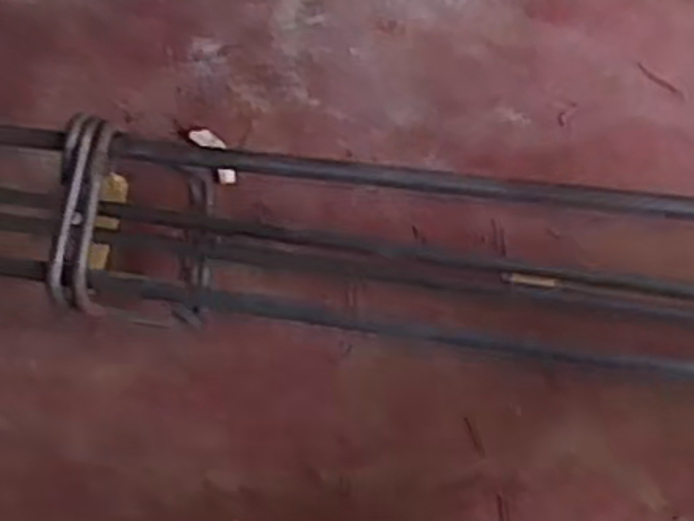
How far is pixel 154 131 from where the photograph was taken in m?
0.520

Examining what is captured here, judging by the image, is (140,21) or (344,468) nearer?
(344,468)

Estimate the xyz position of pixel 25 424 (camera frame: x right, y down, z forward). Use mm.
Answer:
(-163, 83, 515)

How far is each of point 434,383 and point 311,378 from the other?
59 mm

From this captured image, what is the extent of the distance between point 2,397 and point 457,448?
0.772 feet

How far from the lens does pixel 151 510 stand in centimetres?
50.3

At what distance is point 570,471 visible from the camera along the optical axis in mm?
457

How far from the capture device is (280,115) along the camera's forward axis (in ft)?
1.682

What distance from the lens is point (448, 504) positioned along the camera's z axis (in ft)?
1.532

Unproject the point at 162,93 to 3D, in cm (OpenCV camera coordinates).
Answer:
(-9.3, -8.4, 52.5)

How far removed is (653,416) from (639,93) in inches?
6.00

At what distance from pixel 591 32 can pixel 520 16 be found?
0.035 metres

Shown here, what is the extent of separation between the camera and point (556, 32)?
19.51 inches

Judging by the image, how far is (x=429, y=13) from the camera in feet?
1.662

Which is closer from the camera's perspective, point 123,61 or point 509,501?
point 509,501

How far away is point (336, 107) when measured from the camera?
50.8 centimetres

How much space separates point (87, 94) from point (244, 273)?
0.139 m

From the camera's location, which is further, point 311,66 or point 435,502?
point 311,66

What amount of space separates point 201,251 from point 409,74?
5.33 inches

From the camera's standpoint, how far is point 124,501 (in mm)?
503

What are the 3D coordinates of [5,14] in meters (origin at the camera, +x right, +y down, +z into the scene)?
(-0.182, -0.130, 0.555)
